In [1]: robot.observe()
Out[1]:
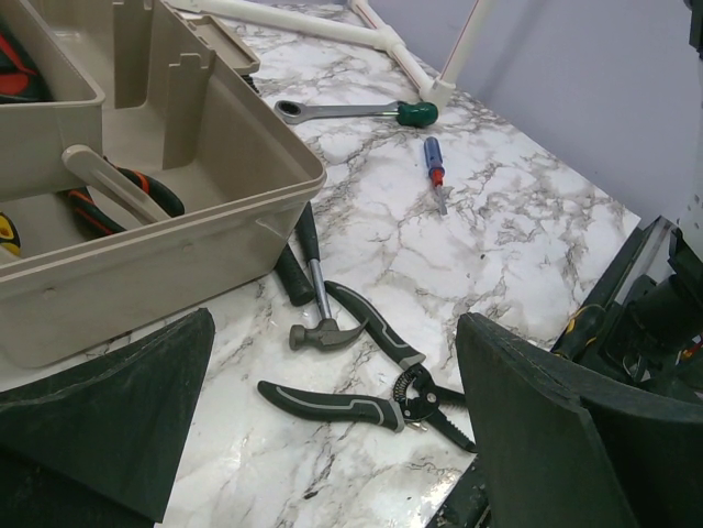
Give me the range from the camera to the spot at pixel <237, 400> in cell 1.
28.4 cm
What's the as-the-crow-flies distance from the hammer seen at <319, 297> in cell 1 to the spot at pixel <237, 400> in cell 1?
10.5 cm
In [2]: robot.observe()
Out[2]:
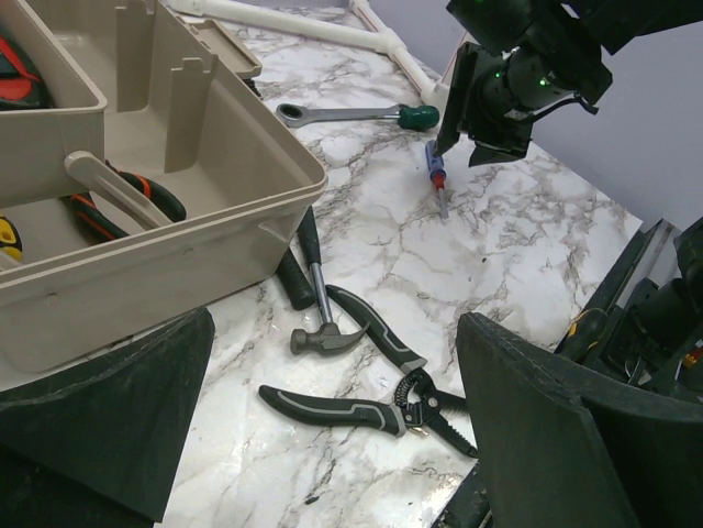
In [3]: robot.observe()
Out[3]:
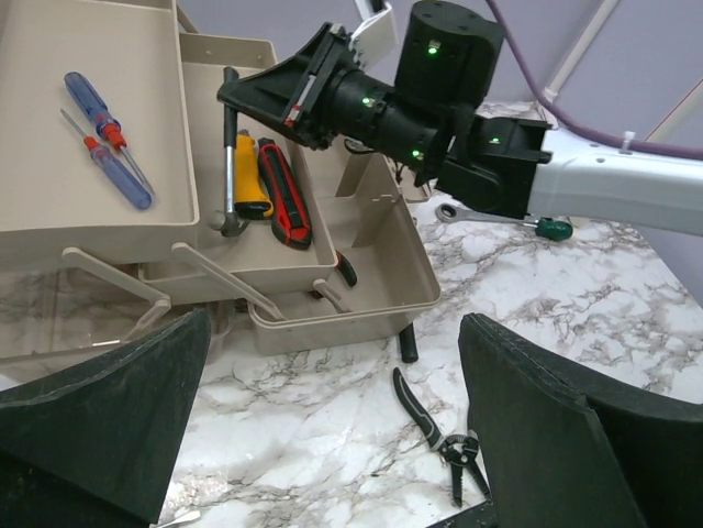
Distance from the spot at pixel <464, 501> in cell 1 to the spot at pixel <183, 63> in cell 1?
38.3 cm
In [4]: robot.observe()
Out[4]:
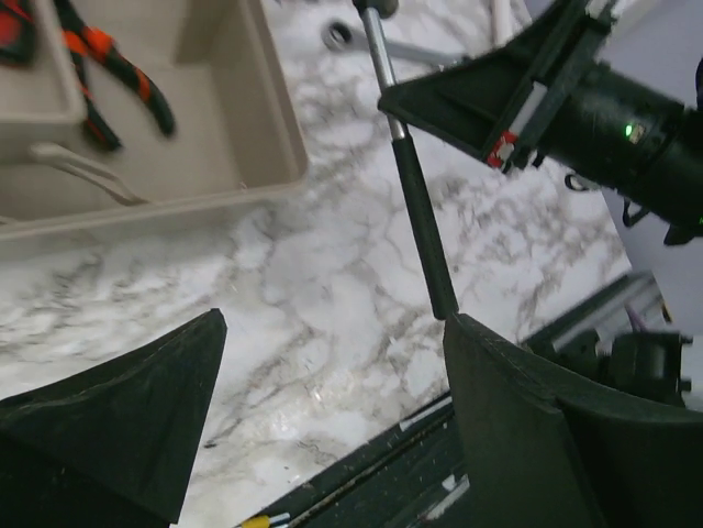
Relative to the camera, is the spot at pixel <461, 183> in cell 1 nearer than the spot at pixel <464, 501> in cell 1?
no
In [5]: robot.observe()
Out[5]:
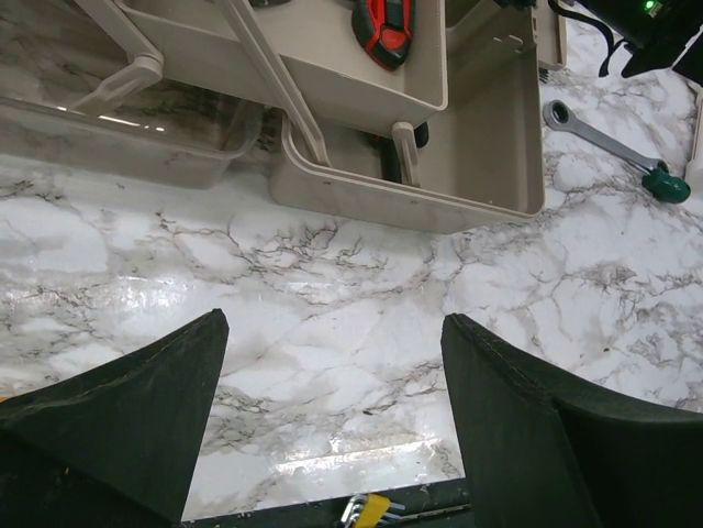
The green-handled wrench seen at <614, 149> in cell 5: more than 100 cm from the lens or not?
no
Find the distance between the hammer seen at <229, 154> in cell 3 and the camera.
41.2 cm
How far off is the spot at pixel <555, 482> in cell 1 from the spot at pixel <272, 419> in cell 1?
23.2 cm
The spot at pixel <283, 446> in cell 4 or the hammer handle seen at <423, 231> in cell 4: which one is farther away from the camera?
the spot at pixel <283, 446> in cell 4
